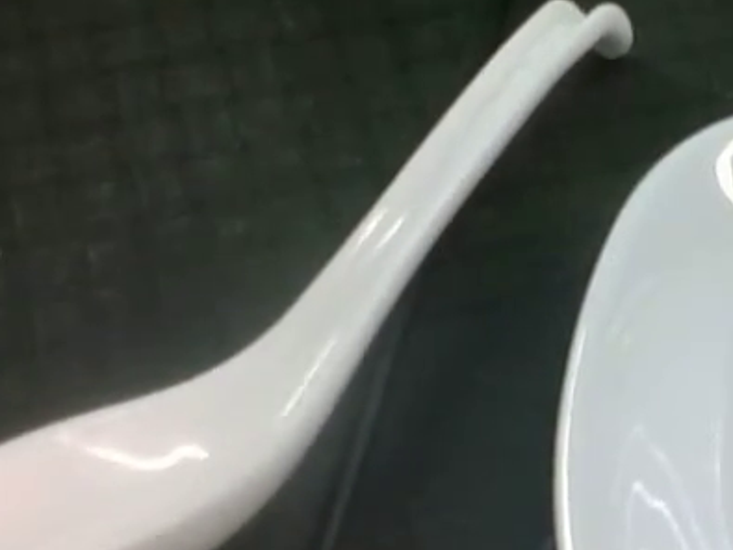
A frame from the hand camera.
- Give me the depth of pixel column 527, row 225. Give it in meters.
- The camera is 0.310m from pixel column 527, row 225.
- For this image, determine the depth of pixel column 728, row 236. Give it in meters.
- It's 0.273m away.
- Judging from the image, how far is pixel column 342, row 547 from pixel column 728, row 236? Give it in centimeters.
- I'd say 8.2cm.
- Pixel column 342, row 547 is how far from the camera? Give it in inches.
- I'd estimate 11.1in.
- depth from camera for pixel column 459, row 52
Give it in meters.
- Its depth is about 0.330m.
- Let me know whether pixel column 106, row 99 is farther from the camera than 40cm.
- No.
